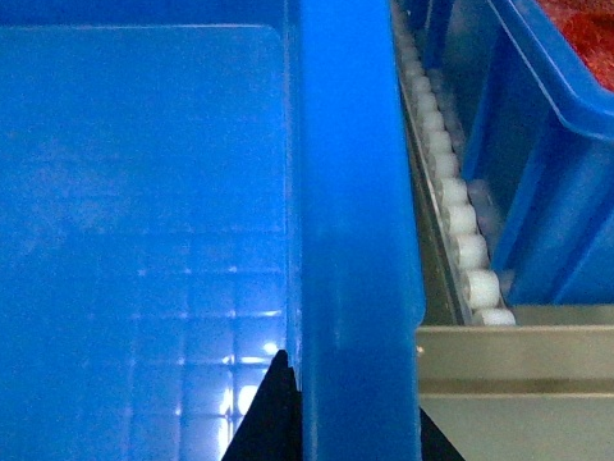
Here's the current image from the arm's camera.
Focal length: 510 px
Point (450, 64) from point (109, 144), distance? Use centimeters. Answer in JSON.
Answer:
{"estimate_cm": 34.5}
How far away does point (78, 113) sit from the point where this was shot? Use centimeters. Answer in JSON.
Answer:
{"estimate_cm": 26.9}
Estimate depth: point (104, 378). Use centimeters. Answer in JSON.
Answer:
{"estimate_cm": 22.1}
